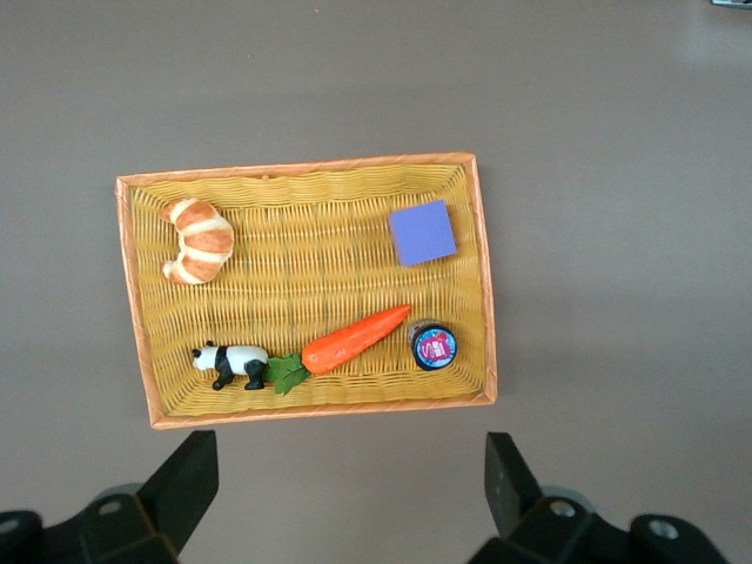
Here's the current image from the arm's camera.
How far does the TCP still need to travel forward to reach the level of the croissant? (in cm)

35.2

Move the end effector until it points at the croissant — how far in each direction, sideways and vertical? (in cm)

left by 19.2; up by 8.4

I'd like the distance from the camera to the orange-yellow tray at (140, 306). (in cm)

50.8

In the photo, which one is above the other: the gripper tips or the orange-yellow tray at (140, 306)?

the orange-yellow tray at (140, 306)

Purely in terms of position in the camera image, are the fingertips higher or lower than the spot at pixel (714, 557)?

higher

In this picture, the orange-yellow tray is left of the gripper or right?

left

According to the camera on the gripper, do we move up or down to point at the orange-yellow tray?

up

